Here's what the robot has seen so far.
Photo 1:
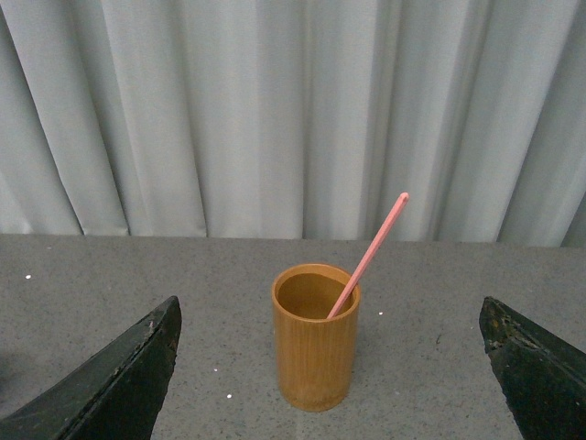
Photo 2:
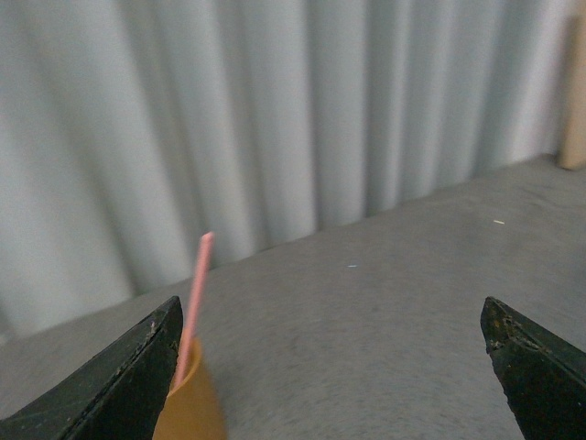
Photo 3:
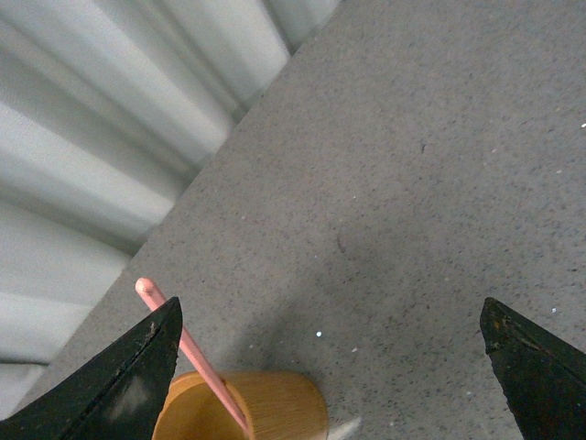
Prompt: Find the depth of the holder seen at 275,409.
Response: 233 mm.

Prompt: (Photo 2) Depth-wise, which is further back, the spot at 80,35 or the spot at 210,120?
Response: The spot at 210,120.

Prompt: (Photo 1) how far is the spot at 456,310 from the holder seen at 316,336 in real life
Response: 275 mm.

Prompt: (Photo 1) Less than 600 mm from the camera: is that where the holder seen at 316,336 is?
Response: Yes.

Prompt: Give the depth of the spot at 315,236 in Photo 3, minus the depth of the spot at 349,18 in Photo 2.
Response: -201 mm.

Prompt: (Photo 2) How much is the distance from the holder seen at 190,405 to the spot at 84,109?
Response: 411 mm.

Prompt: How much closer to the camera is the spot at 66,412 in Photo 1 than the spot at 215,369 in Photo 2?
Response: 394 mm.

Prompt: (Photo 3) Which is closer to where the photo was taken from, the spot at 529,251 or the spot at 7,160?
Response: The spot at 529,251.

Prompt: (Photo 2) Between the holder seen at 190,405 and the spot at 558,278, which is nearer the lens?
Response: The holder seen at 190,405.

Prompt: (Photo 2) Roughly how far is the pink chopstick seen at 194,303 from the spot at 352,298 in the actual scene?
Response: 311 mm.

